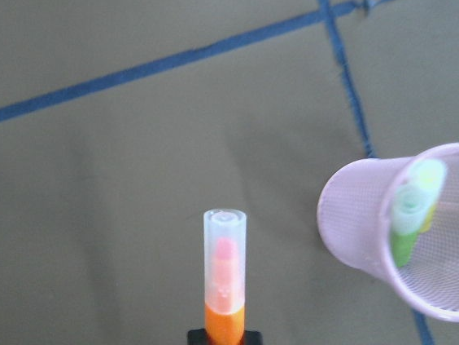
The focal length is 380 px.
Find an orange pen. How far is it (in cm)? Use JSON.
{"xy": [225, 224], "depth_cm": 14.2}
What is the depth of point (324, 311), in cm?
29.9
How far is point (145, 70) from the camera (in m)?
0.31
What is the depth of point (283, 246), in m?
0.30
